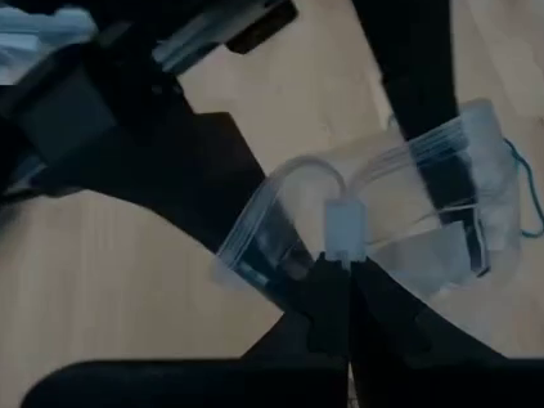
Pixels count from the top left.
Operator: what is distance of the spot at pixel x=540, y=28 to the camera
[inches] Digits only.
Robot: 16.1
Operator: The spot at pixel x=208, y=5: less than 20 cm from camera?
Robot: yes
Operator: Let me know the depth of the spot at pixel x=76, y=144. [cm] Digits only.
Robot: 9.7
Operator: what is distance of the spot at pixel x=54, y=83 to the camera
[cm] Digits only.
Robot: 9.3
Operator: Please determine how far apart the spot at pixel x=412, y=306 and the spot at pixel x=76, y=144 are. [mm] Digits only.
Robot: 79
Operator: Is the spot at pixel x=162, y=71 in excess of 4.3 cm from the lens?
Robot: yes
